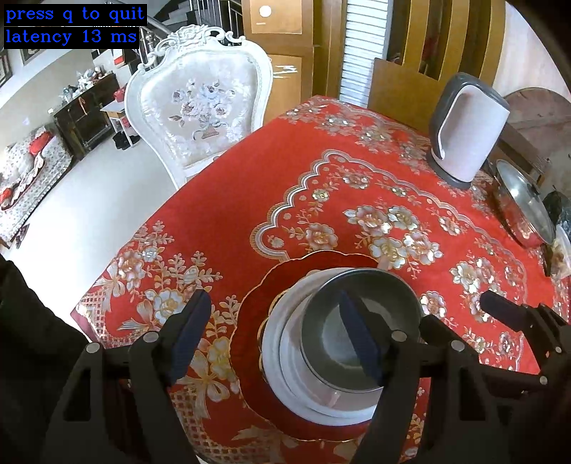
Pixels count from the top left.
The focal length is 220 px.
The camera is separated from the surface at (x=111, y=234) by one hundred twenty-seven centimetres.
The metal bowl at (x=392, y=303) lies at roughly seventeen centimetres from the camera.
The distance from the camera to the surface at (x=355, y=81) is eighty-two centimetres.
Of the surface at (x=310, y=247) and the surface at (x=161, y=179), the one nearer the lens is the surface at (x=310, y=247).
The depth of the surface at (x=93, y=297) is twenty-five centimetres.
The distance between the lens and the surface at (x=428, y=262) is twenty-eight centimetres.
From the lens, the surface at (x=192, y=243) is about thirty-one centimetres away.
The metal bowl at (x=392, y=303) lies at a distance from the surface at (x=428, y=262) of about seventeen centimetres.
